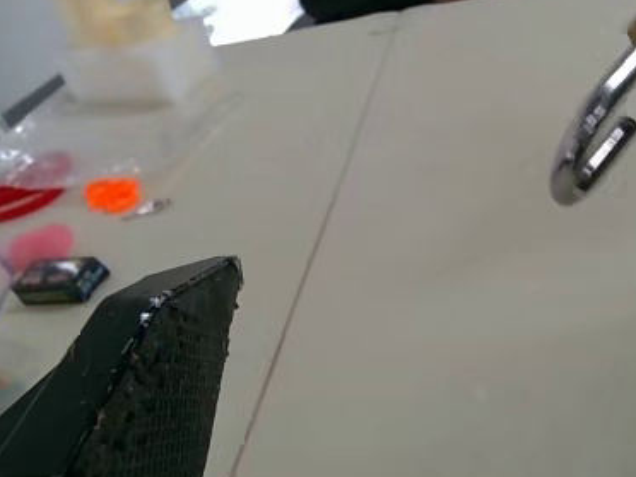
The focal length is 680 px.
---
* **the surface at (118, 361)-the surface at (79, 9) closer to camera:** the surface at (118, 361)
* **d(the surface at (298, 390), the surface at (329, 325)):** 1.5 inches
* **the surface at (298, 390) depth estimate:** 11.5 inches
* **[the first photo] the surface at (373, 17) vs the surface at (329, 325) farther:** the surface at (373, 17)
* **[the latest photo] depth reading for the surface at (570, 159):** 4.2 inches
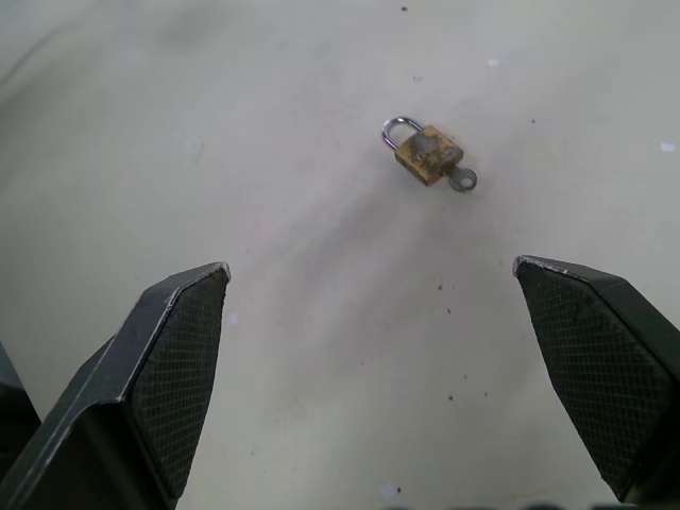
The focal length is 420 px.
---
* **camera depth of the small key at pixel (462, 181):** 7.2 inches
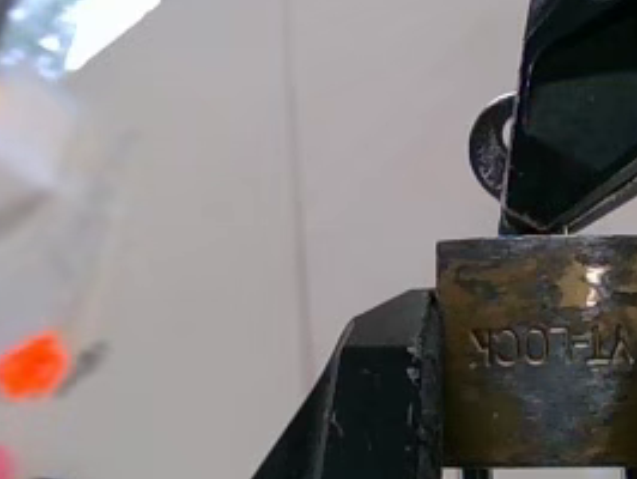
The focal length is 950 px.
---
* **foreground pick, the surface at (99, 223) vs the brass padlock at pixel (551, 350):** the brass padlock at pixel (551, 350)
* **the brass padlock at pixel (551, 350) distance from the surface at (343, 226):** 11.5 inches
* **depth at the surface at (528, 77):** 4.1 inches
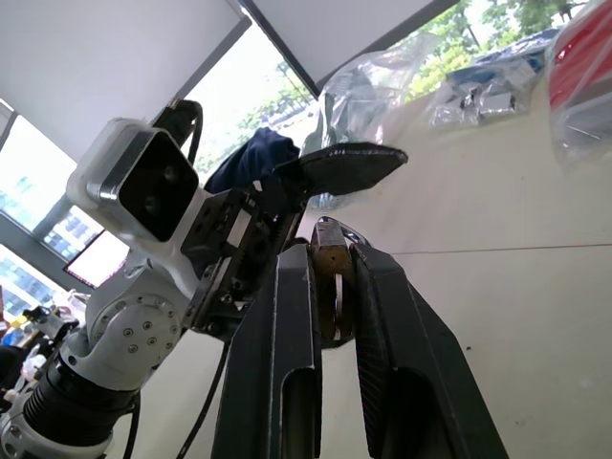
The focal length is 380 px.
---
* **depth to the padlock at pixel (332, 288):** 3.4 inches
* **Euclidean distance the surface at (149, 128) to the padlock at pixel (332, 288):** 4.6 inches
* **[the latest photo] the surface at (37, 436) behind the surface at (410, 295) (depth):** 5.5 inches
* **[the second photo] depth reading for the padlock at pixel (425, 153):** 7.4 inches
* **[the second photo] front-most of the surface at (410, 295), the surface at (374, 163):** the surface at (410, 295)
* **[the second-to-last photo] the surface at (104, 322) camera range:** 18.4 inches
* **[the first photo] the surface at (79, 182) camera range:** 20.6 inches
